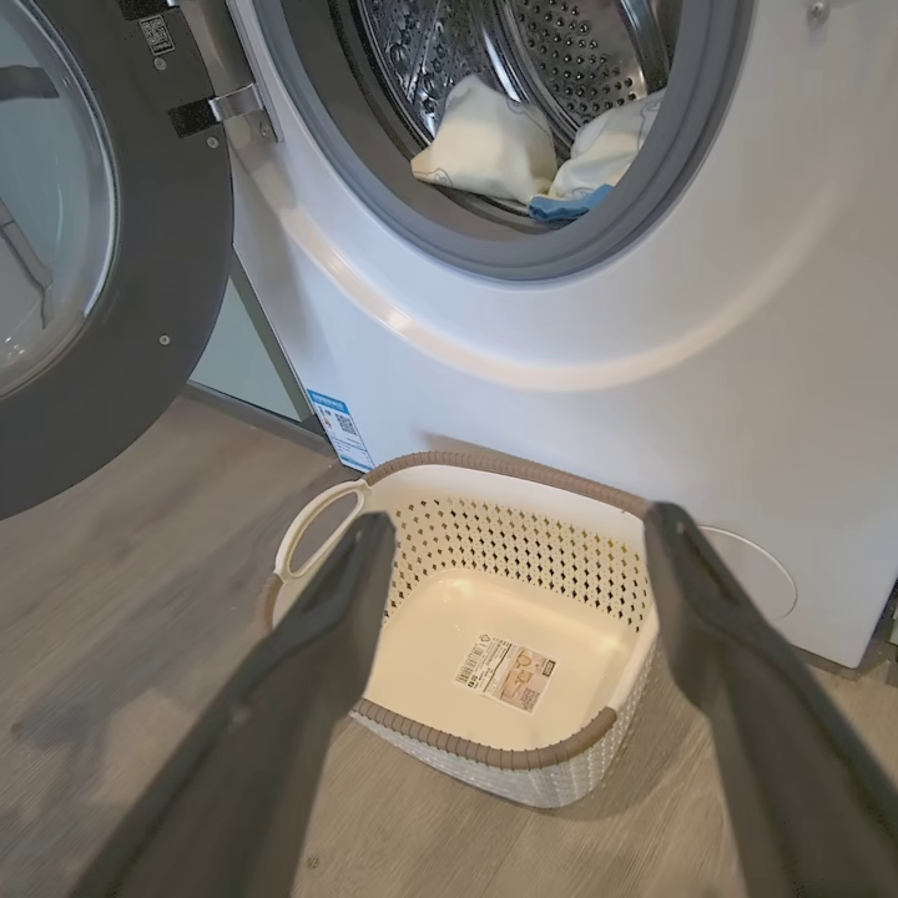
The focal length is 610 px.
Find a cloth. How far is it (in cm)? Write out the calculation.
Position in the image: (488, 157)
Edges: (440, 123), (551, 184)
Size in the image = √((551 − 440)² + (184 − 123)²) = 127 px
Real size ≈ 9.8 cm
Distance = focal length × real size / size in the image = 610 × 9.8 / 127 = 47.1 cm
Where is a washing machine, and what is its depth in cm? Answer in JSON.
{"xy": [470, 316], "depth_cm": 48.4}
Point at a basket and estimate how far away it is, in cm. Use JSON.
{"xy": [520, 615], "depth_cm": 59.1}
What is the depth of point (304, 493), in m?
0.82
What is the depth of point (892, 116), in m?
0.24
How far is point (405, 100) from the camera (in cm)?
48.5
